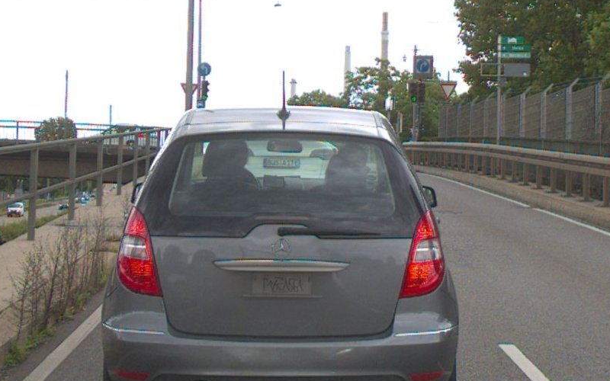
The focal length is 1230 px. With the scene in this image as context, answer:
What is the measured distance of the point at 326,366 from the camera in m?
5.64

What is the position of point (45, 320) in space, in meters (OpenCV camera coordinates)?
(-1.78, 0.85, 8.56)

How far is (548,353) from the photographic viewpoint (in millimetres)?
8364

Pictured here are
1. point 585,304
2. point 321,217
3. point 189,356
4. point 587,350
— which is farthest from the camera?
point 585,304

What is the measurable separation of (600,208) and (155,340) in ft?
50.5

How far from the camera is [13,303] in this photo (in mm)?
9044

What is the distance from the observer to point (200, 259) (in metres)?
5.74

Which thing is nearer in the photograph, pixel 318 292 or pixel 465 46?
pixel 318 292

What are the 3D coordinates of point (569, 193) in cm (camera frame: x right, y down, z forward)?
(507, 6, 2357)

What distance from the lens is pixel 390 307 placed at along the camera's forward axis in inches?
226

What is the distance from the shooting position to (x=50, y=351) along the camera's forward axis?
8.22 metres

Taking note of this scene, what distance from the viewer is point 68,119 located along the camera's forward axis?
2205 inches

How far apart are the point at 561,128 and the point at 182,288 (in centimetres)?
2345

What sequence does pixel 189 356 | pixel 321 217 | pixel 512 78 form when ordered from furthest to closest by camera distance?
pixel 512 78
pixel 321 217
pixel 189 356

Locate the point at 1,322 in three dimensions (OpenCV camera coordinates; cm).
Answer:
(-203, 84, 834)

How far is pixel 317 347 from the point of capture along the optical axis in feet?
18.5

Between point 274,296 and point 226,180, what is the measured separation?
1.62 m

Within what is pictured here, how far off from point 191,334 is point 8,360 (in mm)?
2245

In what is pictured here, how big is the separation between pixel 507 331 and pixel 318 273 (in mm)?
3750

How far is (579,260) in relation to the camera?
13712mm

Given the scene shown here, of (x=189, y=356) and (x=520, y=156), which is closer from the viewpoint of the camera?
(x=189, y=356)

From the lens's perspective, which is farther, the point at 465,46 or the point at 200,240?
the point at 465,46

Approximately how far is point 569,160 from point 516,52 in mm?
10498
